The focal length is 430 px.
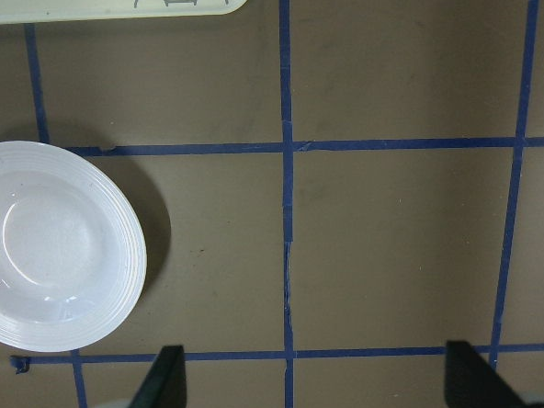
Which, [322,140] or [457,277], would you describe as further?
[457,277]

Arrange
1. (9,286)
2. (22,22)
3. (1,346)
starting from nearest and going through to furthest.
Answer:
(22,22) < (9,286) < (1,346)

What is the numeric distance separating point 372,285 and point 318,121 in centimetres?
19.0

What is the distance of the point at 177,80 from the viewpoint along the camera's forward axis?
1.374ft

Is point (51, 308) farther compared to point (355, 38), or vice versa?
point (51, 308)

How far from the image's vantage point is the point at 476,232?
45.6 centimetres

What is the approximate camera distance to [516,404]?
0.362 feet

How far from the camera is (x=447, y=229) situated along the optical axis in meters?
0.455

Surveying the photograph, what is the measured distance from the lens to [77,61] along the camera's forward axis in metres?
0.415

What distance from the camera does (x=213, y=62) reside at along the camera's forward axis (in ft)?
1.360

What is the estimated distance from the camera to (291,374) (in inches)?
19.73

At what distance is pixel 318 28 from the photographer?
406 millimetres

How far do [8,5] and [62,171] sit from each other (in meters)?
0.163

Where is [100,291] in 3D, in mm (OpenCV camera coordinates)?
(-181, 93, 456)

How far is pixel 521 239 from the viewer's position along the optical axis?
1.500 ft

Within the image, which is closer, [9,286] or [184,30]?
[184,30]

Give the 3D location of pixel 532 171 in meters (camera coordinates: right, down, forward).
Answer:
(0.271, -0.034, 0.438)

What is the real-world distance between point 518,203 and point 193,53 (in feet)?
1.209

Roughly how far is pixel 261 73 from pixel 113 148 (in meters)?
0.168

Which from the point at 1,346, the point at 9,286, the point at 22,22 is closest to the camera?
the point at 22,22

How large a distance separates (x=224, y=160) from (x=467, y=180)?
0.253m

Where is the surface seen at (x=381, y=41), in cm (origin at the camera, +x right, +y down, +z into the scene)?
(10.6, -15.6, 40.8)

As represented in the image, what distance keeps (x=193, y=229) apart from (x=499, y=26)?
1.198 ft
